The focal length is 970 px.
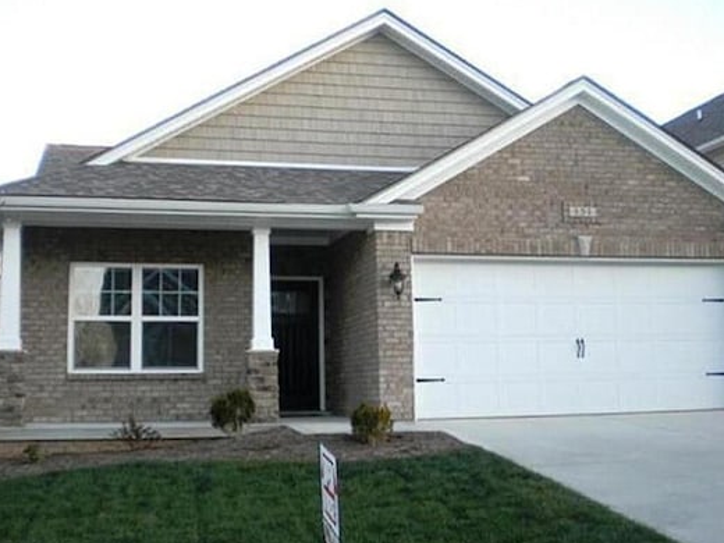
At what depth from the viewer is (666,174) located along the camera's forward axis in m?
15.5

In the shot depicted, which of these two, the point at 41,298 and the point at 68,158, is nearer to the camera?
the point at 41,298

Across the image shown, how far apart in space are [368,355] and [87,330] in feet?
14.7

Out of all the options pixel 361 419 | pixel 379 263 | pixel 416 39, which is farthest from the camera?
pixel 416 39

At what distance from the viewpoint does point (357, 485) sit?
9455 mm

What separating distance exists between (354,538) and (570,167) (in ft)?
29.0

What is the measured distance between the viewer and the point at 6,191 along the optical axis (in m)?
13.5

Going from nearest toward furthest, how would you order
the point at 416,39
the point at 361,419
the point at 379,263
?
the point at 361,419
the point at 379,263
the point at 416,39

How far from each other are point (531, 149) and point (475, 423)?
14.3 ft

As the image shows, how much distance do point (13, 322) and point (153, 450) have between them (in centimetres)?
321

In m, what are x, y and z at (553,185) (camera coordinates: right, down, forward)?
(2.98, -1.33, 15.07)

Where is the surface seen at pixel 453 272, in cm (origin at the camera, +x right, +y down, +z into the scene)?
(139, 1, 1478)

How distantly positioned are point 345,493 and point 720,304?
899 centimetres

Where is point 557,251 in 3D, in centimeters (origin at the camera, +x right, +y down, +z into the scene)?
(302, -31, 1495)

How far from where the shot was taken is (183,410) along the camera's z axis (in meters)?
15.3

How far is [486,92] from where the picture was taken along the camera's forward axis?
59.5 ft

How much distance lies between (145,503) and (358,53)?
1100 cm

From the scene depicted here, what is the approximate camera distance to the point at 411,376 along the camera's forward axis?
46.4 ft

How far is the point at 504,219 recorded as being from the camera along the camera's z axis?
48.7 ft

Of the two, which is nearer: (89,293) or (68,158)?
(89,293)

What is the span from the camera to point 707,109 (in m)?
27.9

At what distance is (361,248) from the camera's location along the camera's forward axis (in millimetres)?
15126

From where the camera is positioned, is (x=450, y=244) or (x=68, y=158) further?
(x=68, y=158)
